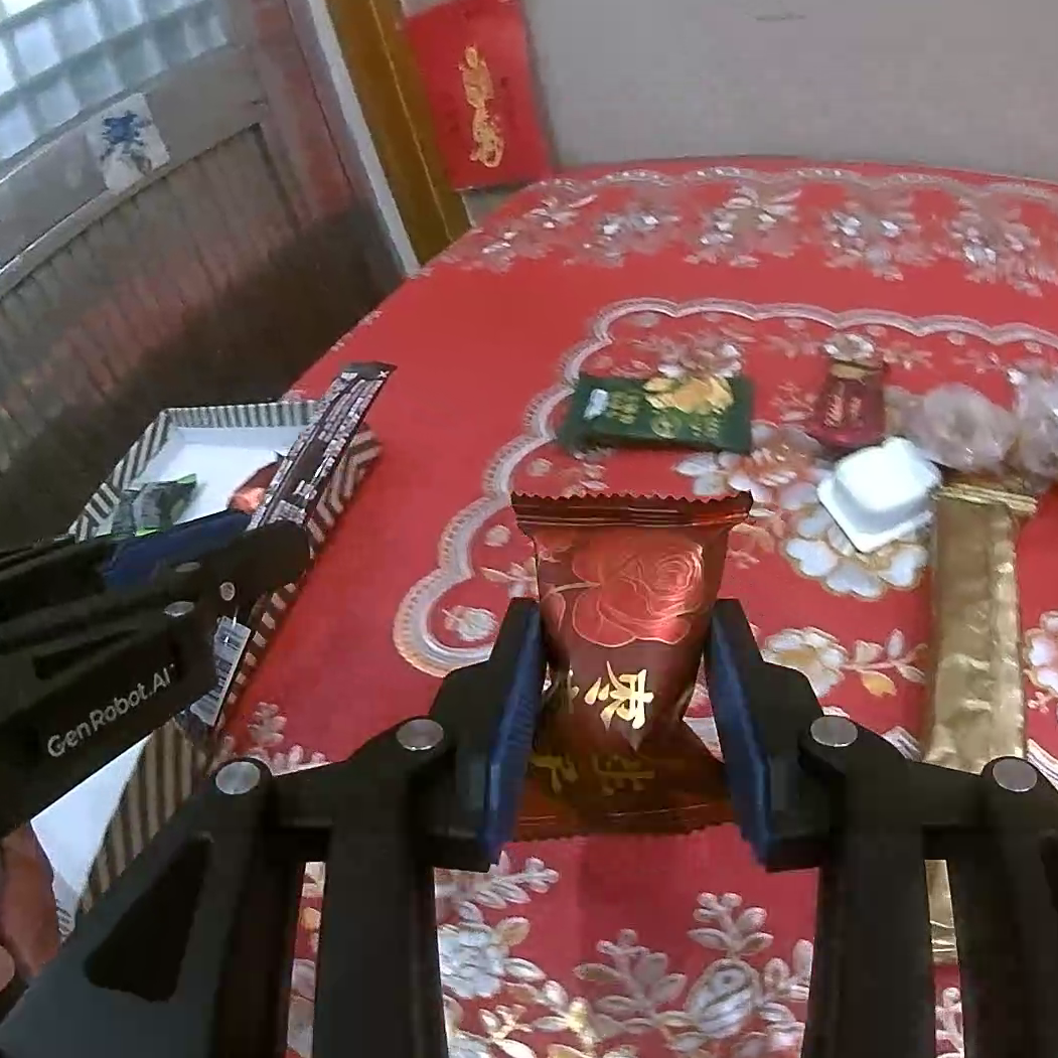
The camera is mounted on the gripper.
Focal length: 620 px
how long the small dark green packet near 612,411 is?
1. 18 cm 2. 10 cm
2.
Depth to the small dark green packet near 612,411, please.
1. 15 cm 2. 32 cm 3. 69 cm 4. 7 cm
2.
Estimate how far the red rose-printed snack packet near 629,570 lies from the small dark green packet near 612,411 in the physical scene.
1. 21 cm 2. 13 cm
1.
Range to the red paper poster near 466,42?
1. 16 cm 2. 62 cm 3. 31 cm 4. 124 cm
2.
